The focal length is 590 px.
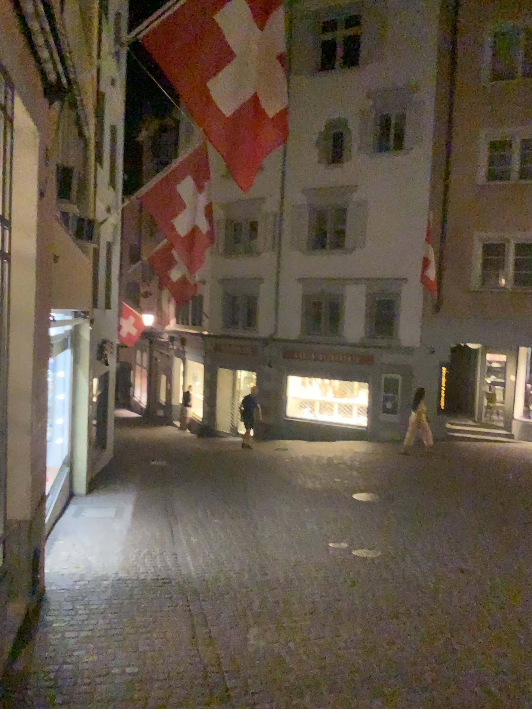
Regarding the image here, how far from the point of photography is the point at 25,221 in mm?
3982

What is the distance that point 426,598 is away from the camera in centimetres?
472

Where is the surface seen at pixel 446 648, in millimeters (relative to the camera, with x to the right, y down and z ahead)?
(1173, 1952, 3842)

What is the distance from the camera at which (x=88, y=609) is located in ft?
14.6

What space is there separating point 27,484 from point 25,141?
2292 millimetres

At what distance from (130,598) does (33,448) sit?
142 cm

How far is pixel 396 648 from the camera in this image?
3.84 meters

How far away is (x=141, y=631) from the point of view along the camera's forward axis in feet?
13.4

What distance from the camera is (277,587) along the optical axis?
16.2ft

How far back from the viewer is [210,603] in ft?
15.1

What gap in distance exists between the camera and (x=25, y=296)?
13.6 feet

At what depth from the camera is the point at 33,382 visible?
4379 mm

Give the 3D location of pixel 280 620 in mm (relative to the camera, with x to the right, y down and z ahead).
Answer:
(108, 1977, 4285)

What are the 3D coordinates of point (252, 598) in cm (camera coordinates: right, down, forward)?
(-10, 199, 470)
